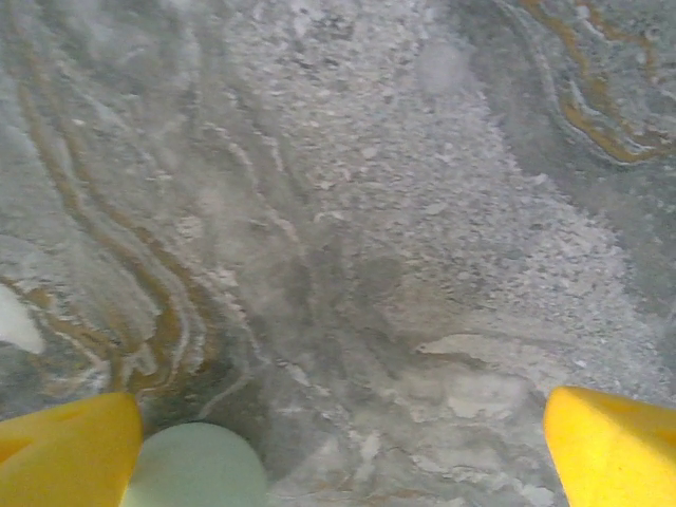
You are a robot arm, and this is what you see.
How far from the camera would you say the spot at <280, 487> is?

0.121 metres.

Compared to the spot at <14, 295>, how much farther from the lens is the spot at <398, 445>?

0.021 metres.

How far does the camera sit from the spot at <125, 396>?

0.089 metres.

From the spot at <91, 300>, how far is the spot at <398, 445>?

0.094 metres.

